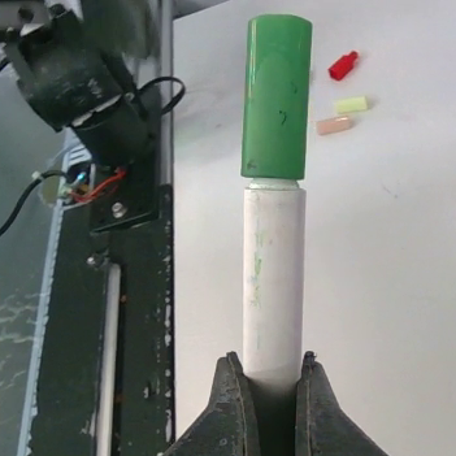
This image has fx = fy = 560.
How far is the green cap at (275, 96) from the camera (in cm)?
10.8
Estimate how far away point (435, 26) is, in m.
0.556
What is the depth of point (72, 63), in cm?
45.1
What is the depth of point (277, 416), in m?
0.103
